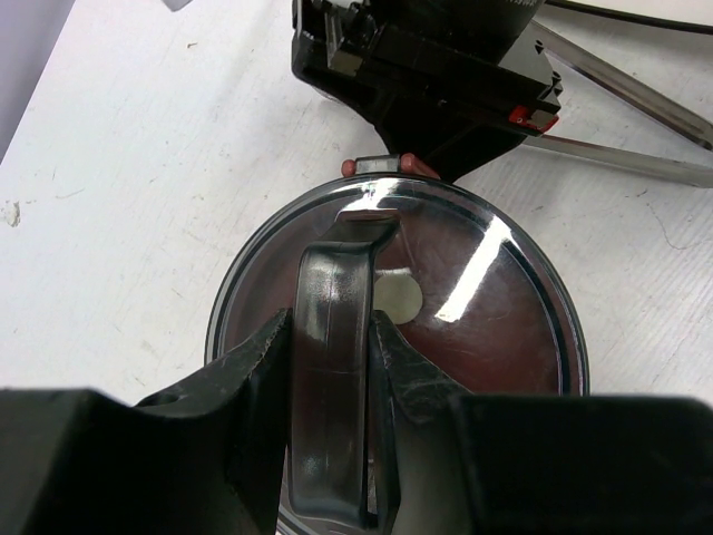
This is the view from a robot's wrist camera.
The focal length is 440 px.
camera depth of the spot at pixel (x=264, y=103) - 35.6 centimeters
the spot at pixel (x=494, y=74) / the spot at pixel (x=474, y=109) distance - 1.6 centimeters
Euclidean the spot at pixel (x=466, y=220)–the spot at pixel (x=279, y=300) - 7.9 centimeters
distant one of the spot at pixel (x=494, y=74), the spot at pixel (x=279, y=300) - the spot at pixel (x=279, y=300)
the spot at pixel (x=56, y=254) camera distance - 43.3 centimeters
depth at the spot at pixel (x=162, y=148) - 39.2 centimeters
